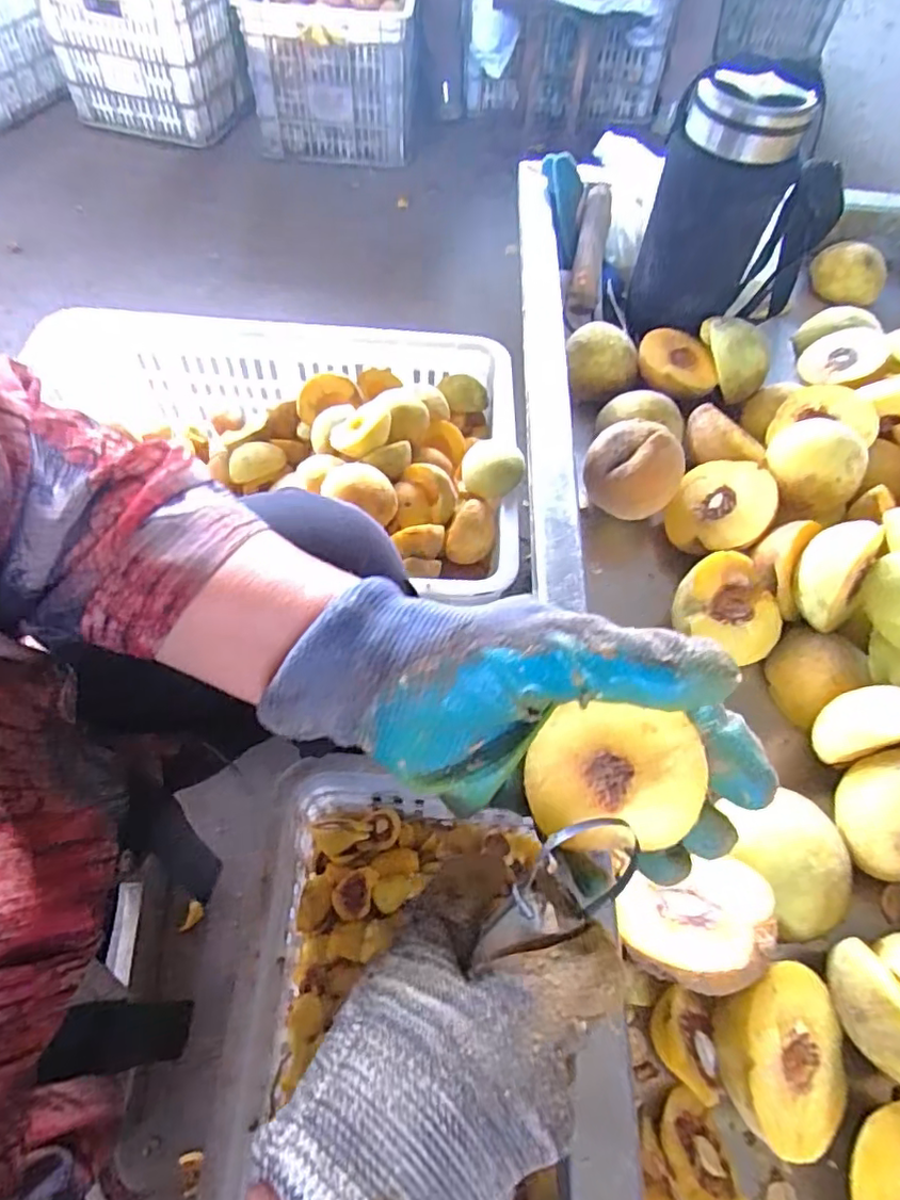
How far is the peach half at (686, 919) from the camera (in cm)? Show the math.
Opposite edges: (616, 925), (778, 925)
True span ≈ 7.1 cm
Apparent span = 778 − 616 = 162 px
Focal length ≈ 630 px
Distance from the camera = focal length × true span ÷ apparent span = 630 × 7.1 ÷ 162 = 27.6 cm
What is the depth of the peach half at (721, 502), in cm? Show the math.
Opposite edges: (665, 508), (778, 508)
True span ≈ 7.5 cm
Apparent span = 778 − 665 = 113 px
Distance from the camera = focal length × true span ÷ apparent span = 630 × 7.5 ÷ 113 = 41.8 cm
